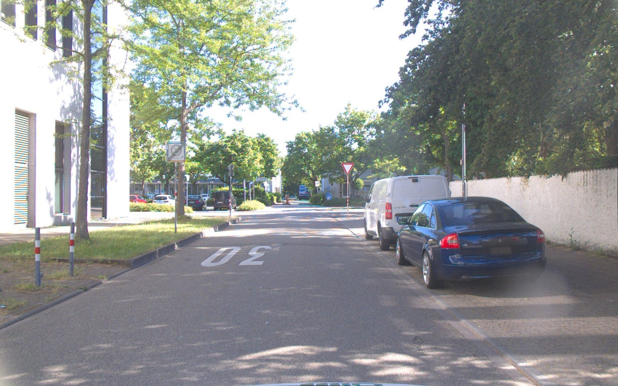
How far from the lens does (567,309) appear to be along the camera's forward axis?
6.72m

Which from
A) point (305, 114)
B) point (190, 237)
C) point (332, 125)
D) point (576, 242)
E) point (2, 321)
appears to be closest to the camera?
point (2, 321)

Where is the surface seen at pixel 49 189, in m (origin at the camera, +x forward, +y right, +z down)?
(20.87, -10.63, 0.00)

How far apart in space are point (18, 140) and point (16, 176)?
1.36m

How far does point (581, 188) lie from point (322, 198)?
56.1 metres

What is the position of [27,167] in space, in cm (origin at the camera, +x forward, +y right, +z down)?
(1961, -1082, -82)

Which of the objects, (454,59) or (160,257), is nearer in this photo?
(454,59)

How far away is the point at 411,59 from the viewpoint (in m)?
7.37

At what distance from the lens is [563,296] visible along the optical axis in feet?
24.3

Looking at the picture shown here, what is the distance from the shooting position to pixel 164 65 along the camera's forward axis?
16270 mm

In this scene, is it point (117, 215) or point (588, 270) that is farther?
point (117, 215)

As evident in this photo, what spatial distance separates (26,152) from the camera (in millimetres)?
19729

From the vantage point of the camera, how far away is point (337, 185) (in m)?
69.5

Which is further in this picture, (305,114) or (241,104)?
(241,104)

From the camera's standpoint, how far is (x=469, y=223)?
8016mm

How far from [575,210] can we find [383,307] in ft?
24.7

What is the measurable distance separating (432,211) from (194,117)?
20.3 metres

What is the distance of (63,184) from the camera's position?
74.8 ft

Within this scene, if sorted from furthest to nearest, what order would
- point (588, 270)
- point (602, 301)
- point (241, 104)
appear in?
point (241, 104), point (588, 270), point (602, 301)

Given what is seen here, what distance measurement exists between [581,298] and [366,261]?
17.4ft

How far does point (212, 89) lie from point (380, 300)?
20551 millimetres

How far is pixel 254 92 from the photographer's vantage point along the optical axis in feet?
87.9

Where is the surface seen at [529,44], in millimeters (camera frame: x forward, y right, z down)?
(7076, 2938, -1892)
